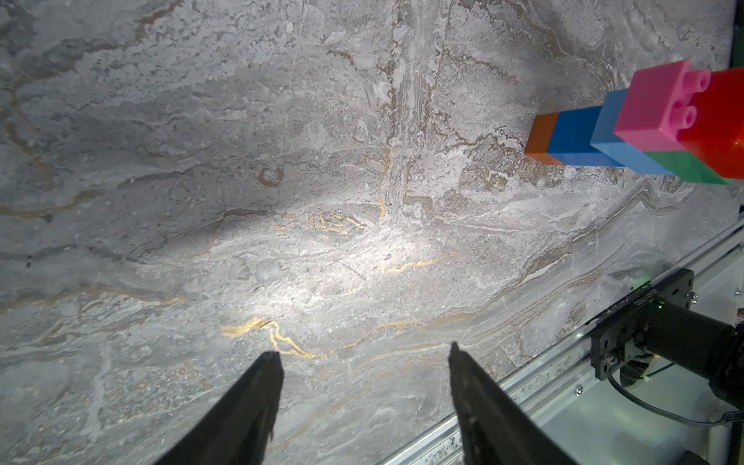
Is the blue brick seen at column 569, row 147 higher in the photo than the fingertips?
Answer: yes
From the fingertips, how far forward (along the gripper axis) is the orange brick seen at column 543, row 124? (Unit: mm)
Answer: about 155 mm
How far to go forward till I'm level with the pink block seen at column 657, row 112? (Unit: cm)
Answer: about 7.2 cm
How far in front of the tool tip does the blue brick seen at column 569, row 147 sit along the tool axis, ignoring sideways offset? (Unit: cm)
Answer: about 12.7 cm
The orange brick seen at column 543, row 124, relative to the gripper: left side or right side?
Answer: right
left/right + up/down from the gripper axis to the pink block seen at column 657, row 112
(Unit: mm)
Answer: 141 mm right, 75 mm up
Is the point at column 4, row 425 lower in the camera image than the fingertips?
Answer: yes
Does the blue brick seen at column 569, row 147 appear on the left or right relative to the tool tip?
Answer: right
